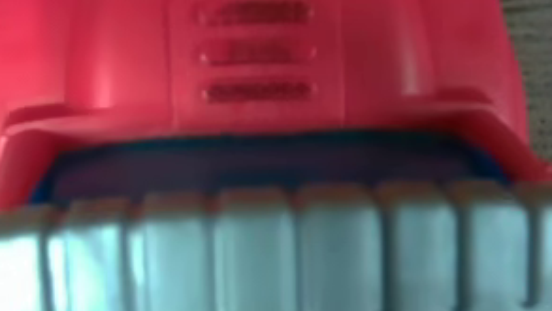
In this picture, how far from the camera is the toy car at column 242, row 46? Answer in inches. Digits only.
2.5

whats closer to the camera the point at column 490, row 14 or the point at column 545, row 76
point at column 490, row 14

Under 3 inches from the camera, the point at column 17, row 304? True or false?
True

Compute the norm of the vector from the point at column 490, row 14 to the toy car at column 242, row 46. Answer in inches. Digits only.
1.1

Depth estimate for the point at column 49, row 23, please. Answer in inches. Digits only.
2.5

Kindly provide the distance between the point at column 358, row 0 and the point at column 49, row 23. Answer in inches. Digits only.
1.3

